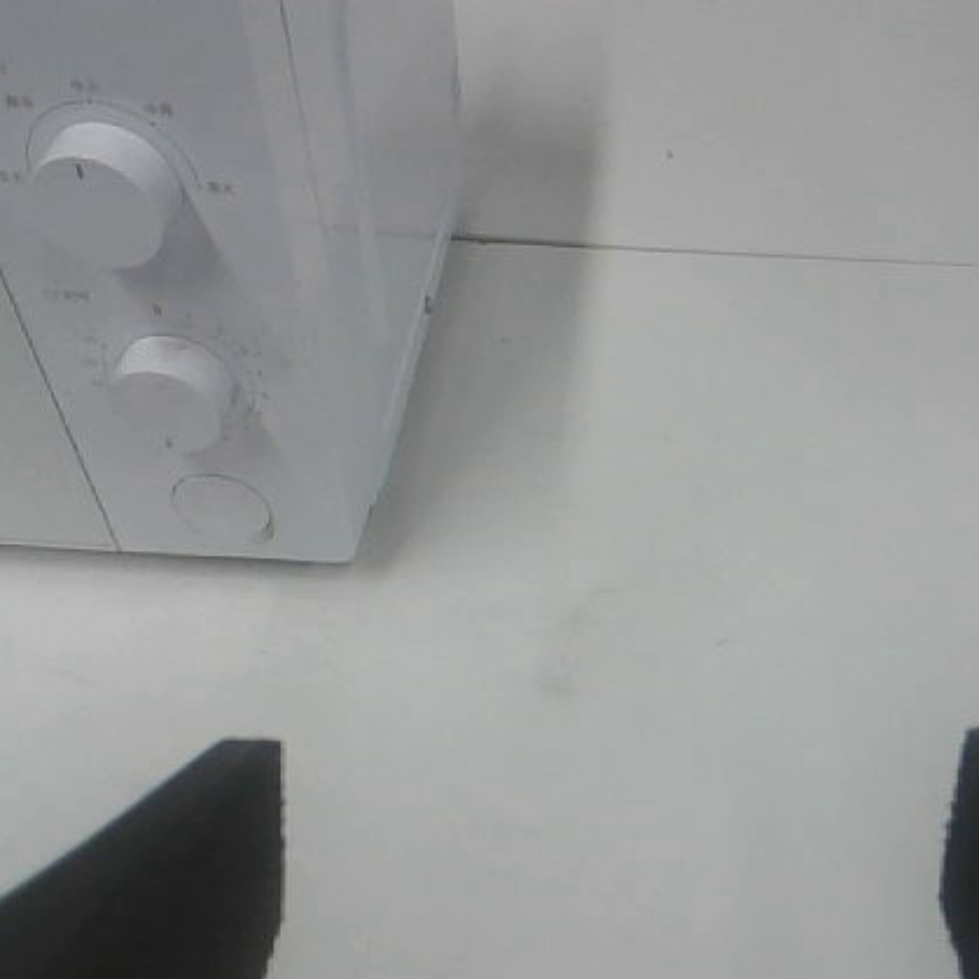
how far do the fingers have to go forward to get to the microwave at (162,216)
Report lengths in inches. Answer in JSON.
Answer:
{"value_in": 9.2}
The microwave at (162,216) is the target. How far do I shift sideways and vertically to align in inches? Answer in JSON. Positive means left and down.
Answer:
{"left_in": 4.8, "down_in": -1.3}
